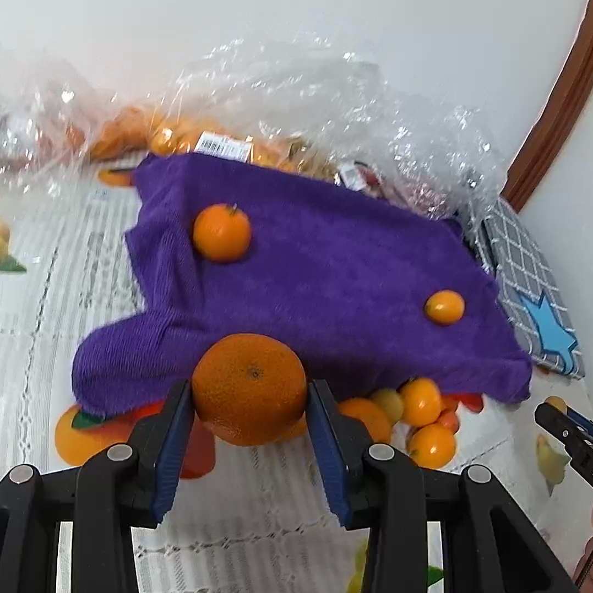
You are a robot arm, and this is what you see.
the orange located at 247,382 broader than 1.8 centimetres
Yes
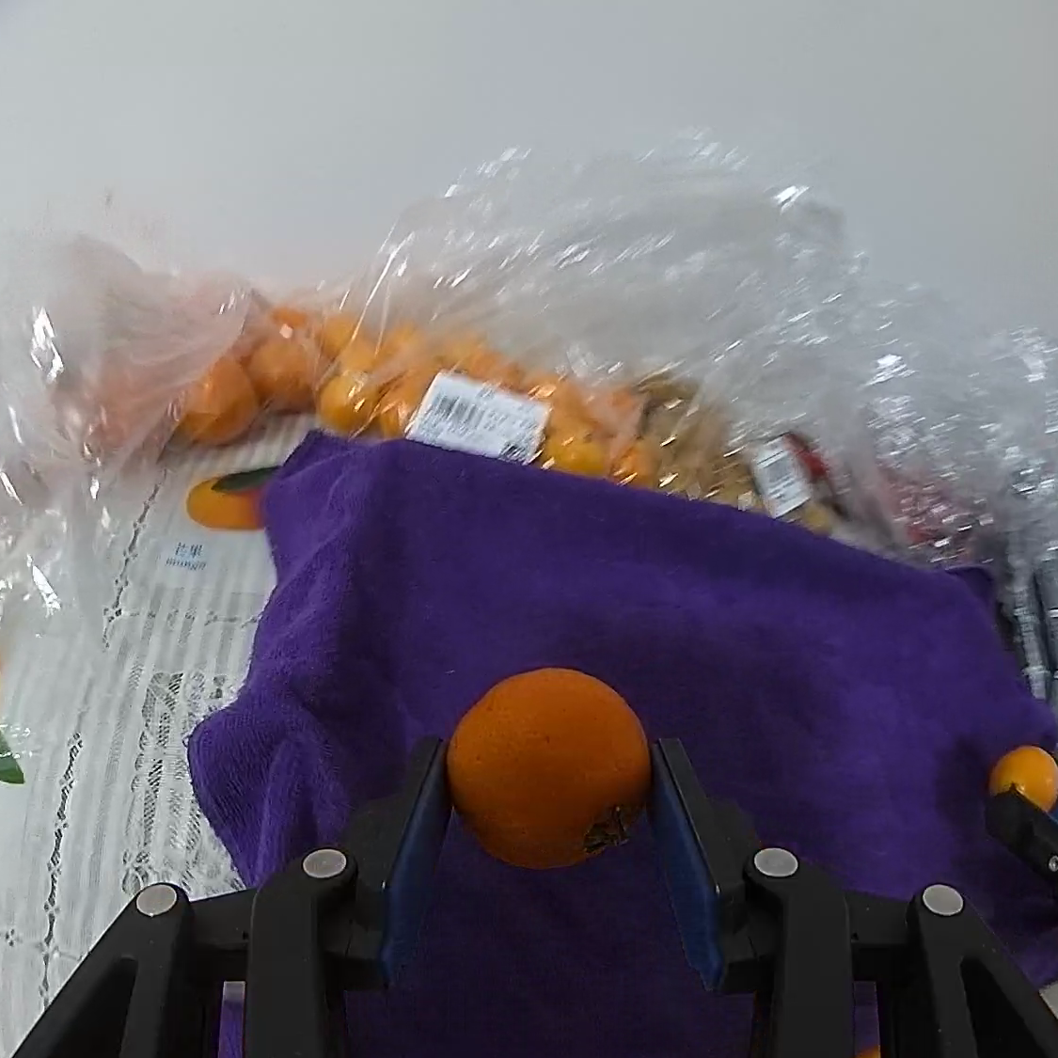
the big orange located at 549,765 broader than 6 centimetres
No
